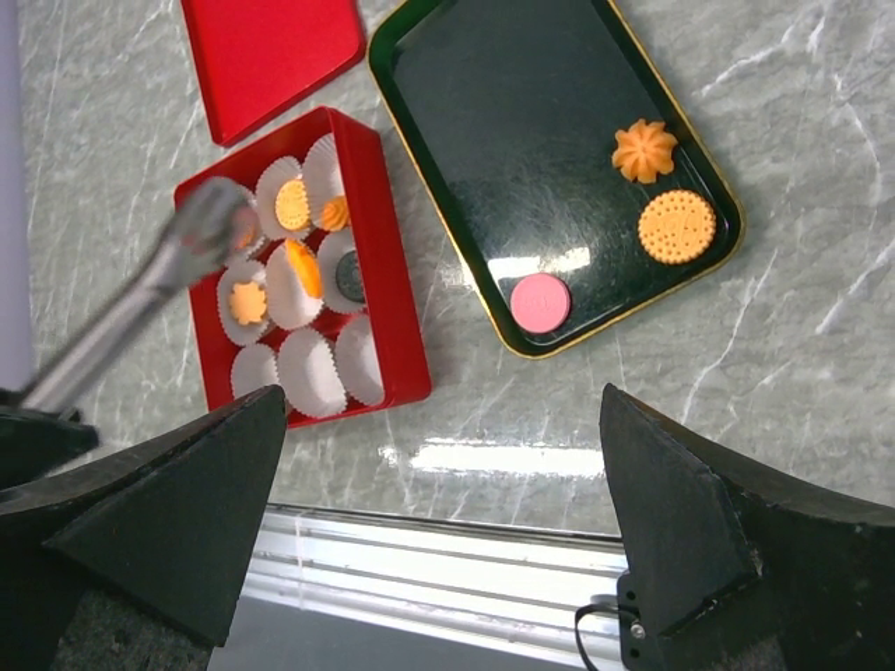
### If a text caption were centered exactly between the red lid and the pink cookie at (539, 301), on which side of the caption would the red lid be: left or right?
left

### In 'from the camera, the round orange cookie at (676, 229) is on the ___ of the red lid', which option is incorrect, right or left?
left

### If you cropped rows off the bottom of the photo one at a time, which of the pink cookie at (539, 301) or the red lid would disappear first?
the pink cookie

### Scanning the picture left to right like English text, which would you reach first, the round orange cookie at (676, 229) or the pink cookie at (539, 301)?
the pink cookie

